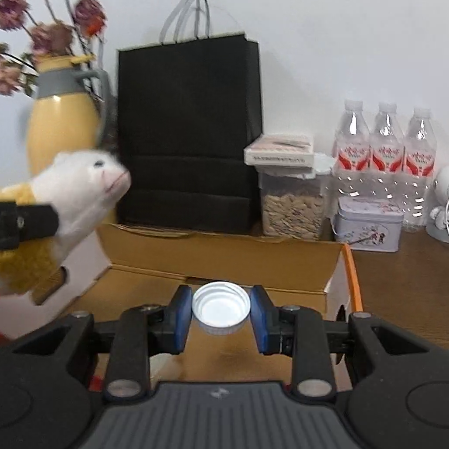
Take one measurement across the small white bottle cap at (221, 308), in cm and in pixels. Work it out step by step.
Actual size: about 2.3 cm
Endpoints: (221, 281), (221, 335)
Size in the image = 335 - 281 = 54 px
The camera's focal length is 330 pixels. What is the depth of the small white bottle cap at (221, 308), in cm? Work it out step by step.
Distance from the camera = focal length * actual size / size in the image = 330 * 2.3 / 54 = 14.1 cm
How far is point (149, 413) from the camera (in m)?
0.048
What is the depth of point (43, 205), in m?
0.152
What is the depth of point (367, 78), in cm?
49.6
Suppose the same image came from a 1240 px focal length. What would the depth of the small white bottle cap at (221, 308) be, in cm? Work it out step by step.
Distance from the camera = focal length * actual size / size in the image = 1240 * 2.3 / 54 = 52.8 cm
